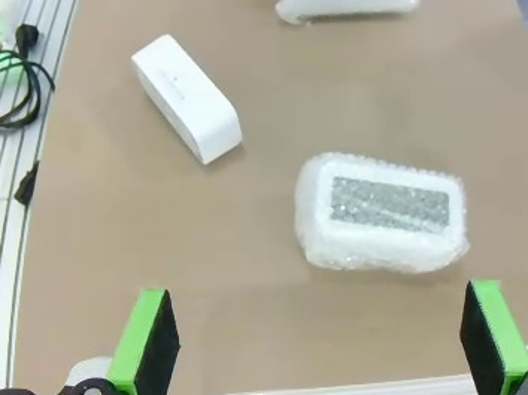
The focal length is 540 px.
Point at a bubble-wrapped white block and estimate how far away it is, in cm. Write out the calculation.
Position in the image: (367, 212)
Edges: (296, 209), (465, 217)
Size in pixels = sqrt((465 - 296)**2 + (217 - 209)**2) = 169 px
Actual size ~ 15.0 cm
Depth = focal length * actual size / size in pixels = 540 * 15.0 / 169 = 47.9 cm
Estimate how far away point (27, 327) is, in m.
0.453
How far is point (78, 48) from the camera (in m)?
0.631
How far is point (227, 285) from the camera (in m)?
0.487
